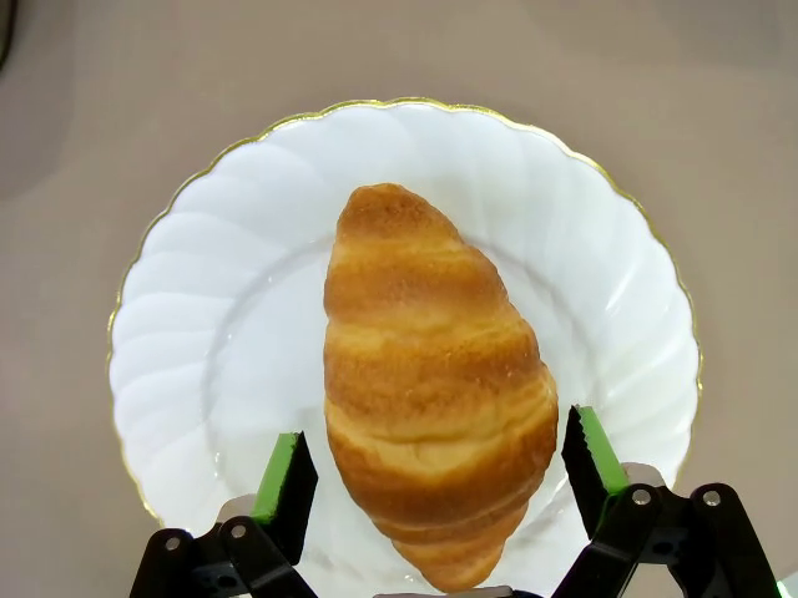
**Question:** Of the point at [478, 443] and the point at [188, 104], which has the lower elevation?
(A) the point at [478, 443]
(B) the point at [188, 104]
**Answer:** B

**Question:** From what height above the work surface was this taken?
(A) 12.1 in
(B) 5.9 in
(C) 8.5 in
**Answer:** B

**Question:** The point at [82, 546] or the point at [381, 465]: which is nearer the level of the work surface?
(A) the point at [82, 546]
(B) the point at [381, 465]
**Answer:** A

